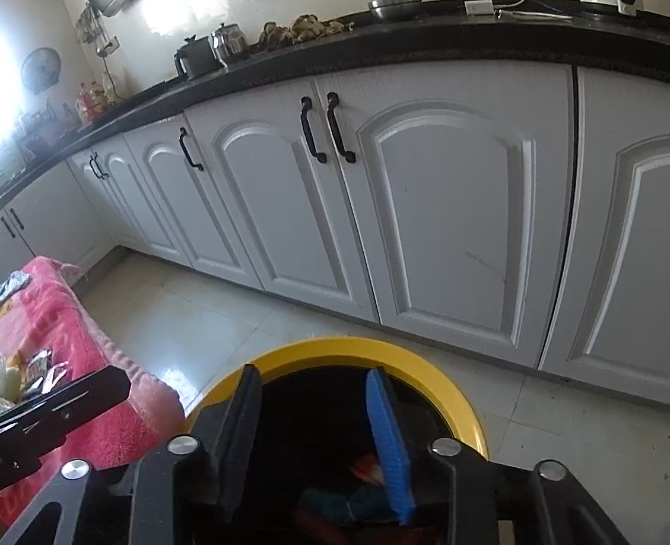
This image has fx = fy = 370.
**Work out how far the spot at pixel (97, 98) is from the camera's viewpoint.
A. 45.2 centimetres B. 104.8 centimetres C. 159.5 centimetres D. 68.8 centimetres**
C

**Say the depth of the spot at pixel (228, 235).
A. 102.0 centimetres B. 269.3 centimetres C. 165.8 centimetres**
A

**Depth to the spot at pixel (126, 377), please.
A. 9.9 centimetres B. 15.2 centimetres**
B

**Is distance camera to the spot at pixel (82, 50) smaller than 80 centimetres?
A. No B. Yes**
A

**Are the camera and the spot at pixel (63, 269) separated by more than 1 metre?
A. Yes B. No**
B

